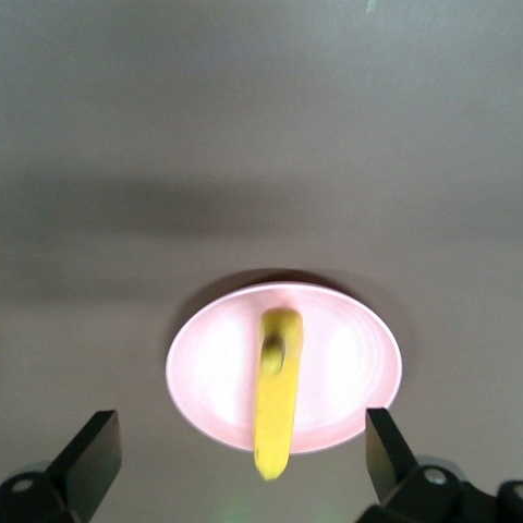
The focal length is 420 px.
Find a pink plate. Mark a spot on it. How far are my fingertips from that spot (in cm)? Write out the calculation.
Where the fingertips would meet: pixel (242, 416), depth ≈ 16.4 cm
Pink plate: pixel (351, 359), depth ≈ 36.3 cm
Ahead = object depth − fingertip depth = 36.3 − 16.4 = 19.9 cm
Right of the fingertips ≈ 8.0 cm
Down from the fingertips ≈ 2.3 cm
Straight-line distance = √(ahead² + right² + down²) = √(19.9² + 8.0² + 2.3²) = 21.6 cm
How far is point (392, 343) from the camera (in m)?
0.34
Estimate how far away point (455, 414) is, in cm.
41.2
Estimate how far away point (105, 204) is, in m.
0.30
